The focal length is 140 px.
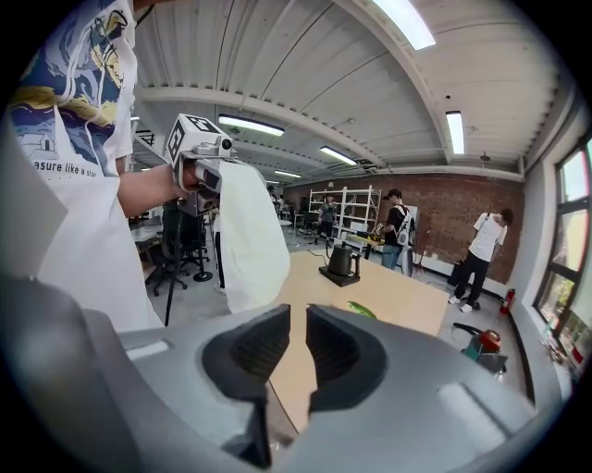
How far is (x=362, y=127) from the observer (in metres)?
2.201

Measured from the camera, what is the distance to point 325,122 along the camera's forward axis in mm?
2281

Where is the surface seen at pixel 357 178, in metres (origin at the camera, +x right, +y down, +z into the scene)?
(2.147, -2.014, 4.553)

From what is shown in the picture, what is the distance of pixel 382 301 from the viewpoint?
554 mm

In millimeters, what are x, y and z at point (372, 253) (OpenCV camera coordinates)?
(2353, 582, 4050)

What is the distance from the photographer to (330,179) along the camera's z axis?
5460 mm

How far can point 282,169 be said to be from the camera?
5430mm

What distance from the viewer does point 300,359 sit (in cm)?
29.0

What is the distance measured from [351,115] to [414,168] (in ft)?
7.099

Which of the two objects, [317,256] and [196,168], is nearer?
[196,168]

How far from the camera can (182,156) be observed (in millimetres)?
146

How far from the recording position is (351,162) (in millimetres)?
3248

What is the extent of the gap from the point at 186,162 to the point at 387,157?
461.2cm

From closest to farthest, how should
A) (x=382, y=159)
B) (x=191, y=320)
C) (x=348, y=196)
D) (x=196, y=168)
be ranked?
1. (x=196, y=168)
2. (x=191, y=320)
3. (x=382, y=159)
4. (x=348, y=196)

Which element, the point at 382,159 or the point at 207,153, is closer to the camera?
the point at 207,153

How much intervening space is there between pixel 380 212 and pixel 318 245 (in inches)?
86.51

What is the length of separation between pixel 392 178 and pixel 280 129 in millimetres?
3385

